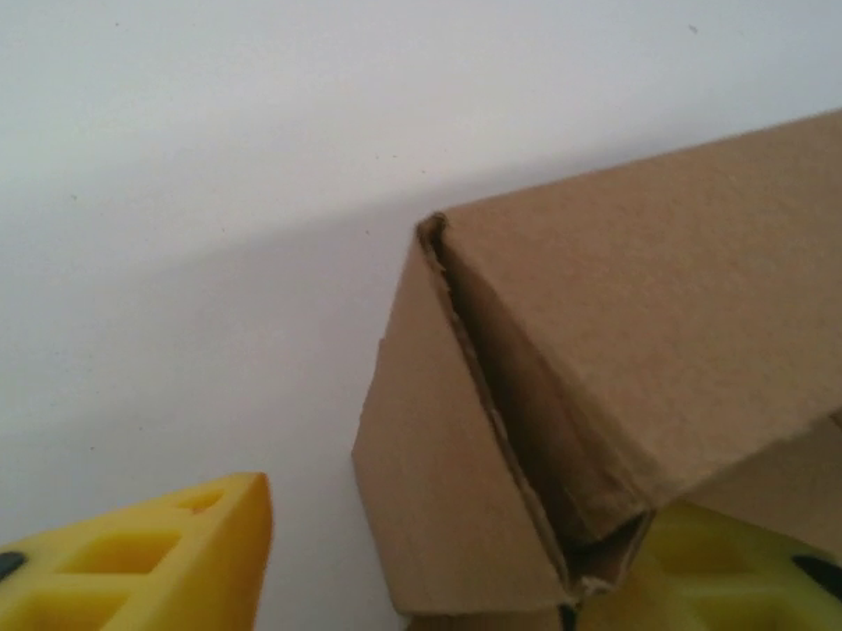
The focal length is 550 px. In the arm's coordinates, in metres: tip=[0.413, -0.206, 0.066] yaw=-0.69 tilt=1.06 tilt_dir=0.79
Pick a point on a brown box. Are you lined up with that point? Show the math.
Brown box: pixel (619, 341)
Going straight down, the gripper lands at: (413, 499)
Gap right in the image ~ 0.016 m
Gap up in the image ~ 0.006 m
Image right, in the arm's axes = (cos(yaw), sin(yaw)) = (cos(-0.69), sin(-0.69)) = (0.771, -0.637)
Image up, in the arm's axes = (-sin(yaw), cos(yaw)) = (0.637, 0.771)
Move = gap right * image right + gap up * image up = 0.016 * (0.771, -0.637) + 0.006 * (0.637, 0.771) = (0.016, -0.006) m
New position = tip + move = (0.413, -0.206) + (0.016, -0.006) = (0.429, -0.212) m
Distance to move = sqrt(0.016**2 + (-0.006)**2) = 0.017 m
Lined up (within 0.02 m)? 0.017 < 0.02, so yes
